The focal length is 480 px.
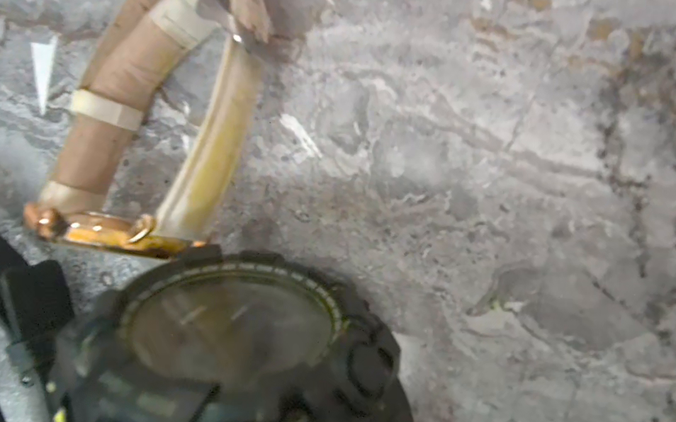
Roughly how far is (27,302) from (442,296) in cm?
10.7

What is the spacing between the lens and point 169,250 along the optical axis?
10.7 cm

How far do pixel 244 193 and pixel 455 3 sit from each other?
2.50 inches

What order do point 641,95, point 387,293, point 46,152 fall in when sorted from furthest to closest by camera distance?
point 46,152 > point 387,293 > point 641,95

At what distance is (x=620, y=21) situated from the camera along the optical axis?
0.289 feet

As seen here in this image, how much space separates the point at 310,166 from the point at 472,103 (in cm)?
3.9

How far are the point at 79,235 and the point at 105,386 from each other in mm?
40

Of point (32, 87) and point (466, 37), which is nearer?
point (466, 37)

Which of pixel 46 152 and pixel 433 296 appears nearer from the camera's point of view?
pixel 433 296

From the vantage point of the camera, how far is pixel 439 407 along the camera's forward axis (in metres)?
0.10

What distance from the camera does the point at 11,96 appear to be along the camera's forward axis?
15.4 centimetres

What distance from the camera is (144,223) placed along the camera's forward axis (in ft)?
0.34

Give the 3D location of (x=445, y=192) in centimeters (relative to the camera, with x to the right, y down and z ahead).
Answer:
(2.3, -0.3, 10.1)

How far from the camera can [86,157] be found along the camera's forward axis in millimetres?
122

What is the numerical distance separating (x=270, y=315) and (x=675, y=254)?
0.254 feet

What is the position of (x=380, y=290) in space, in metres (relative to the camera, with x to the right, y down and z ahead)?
(0.010, 0.017, 0.108)

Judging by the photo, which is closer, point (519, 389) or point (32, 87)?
point (519, 389)

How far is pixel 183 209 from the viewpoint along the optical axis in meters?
0.10

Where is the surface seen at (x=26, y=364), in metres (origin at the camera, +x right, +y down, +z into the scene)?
(-0.078, 0.037, 0.123)

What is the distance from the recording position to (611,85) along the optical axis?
8.9cm

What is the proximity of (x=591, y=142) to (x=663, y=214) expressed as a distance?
1.8cm

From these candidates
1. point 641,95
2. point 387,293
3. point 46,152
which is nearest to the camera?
point 641,95

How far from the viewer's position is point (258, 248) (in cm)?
12.1
